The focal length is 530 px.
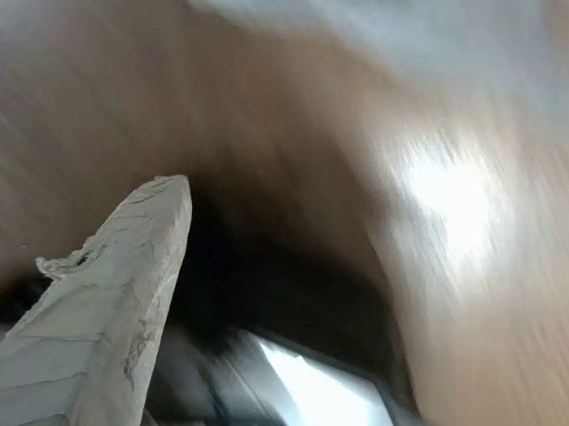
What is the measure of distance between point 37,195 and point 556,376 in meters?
0.761

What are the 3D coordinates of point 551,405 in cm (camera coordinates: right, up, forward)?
(42.4, -30.7, 78.2)

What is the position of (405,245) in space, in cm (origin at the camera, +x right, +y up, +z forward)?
(15.0, -4.1, 63.7)

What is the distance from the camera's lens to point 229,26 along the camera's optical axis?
20.29 inches

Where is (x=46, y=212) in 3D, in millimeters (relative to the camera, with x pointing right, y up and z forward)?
(-296, -1, 699)

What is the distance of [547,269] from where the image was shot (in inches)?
24.86

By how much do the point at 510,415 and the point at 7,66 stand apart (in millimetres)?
839

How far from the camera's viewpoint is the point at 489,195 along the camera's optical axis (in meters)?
0.579

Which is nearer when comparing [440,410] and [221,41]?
[221,41]

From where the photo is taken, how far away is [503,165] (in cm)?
55.5

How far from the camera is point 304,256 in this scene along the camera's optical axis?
66.5 centimetres

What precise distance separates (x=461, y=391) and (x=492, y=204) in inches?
13.94

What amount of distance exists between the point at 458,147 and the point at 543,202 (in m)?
0.127

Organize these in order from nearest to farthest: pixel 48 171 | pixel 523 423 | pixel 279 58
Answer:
1. pixel 279 58
2. pixel 48 171
3. pixel 523 423

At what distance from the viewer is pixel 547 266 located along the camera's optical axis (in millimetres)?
628

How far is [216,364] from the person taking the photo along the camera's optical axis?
1.365ft

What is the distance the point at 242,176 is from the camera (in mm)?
614

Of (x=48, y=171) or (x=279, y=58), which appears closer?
(x=279, y=58)

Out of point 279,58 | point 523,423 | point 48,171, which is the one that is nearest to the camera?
point 279,58

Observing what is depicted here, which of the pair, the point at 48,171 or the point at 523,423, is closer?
the point at 48,171

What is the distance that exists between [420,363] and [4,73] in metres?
0.637

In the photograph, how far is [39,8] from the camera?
53.9cm

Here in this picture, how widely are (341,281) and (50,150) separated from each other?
0.376 metres
